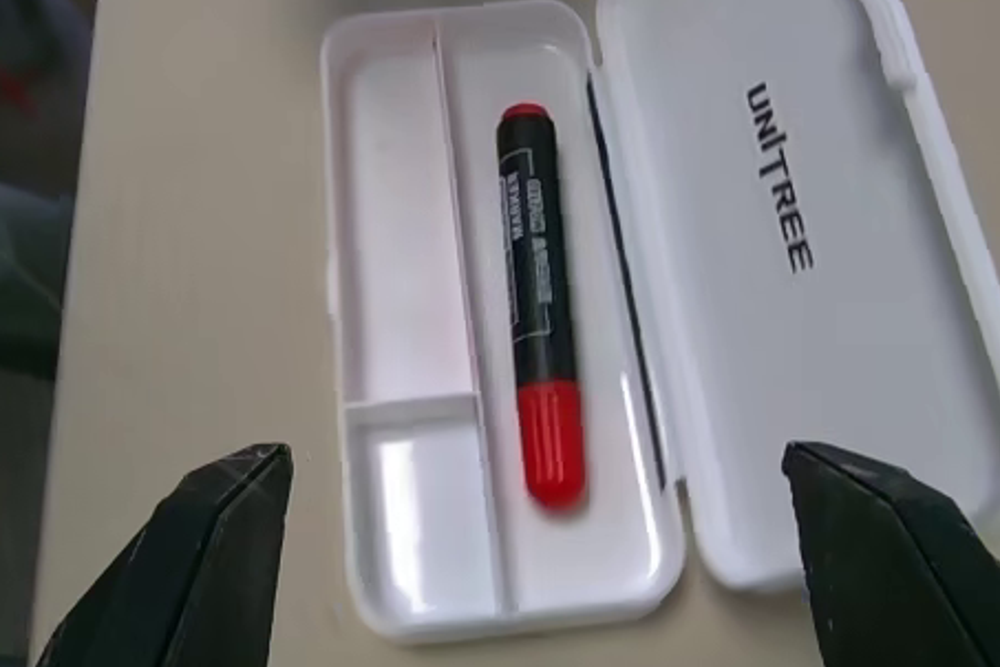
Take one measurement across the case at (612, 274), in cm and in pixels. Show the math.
Physical span ~ 15.9 cm
Edge pixels: (338, 354), (961, 174)
Span in pixels = sqrt((961 - 338)**2 + (354 - 174)**2) = 648 px
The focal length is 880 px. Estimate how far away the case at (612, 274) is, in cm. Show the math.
Depth = focal length * physical span / span in pixels = 880 * 15.9 / 648 = 21.6 cm
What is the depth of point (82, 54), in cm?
127.4
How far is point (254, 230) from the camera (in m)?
0.268
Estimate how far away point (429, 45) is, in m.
0.287
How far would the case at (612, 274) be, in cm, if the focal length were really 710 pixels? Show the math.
Depth = focal length * physical span / span in pixels = 710 * 15.9 / 648 = 17.4 cm
